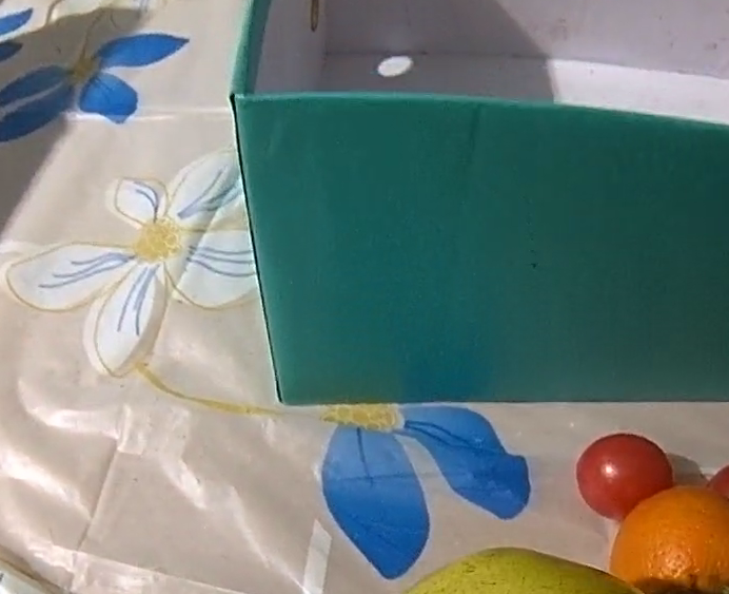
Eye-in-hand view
[request] From where this photo was taken, how far away is the spot at 598,489?
[reply] 19.9 cm
[request] The spot at 230,211 and the spot at 430,231: which is further from the camera?
[reply] the spot at 230,211
[request] Can you measure the spot at 413,331 to the spot at 430,231?
[reply] 3.7 cm
